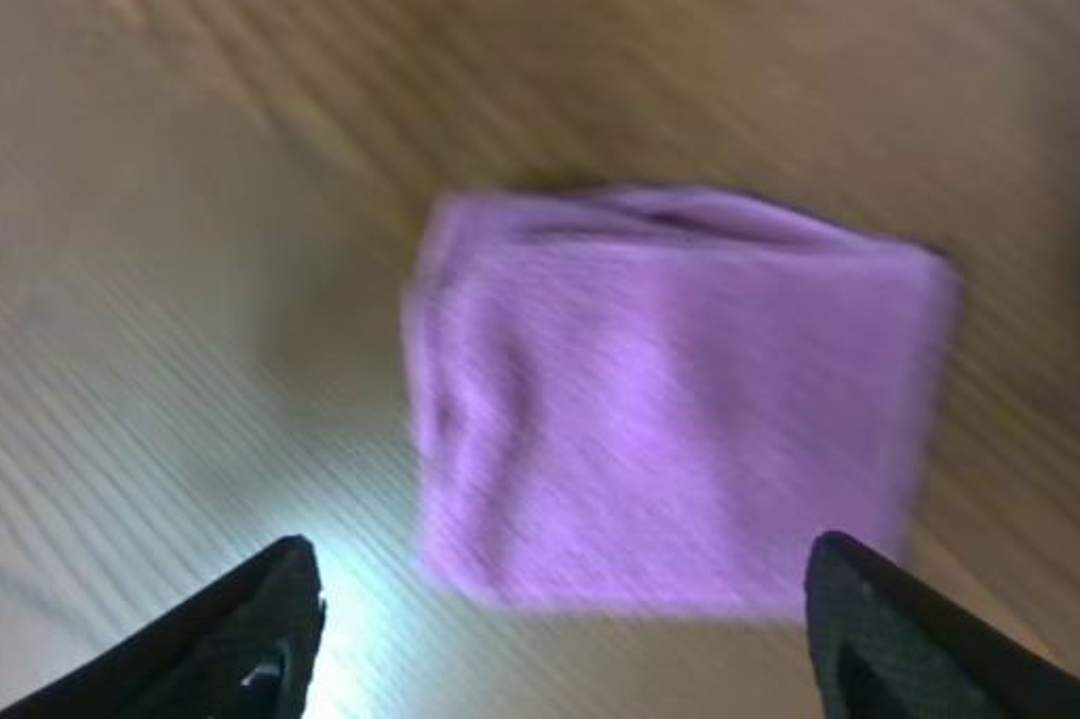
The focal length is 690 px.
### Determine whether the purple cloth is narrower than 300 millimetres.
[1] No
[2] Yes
[2] Yes

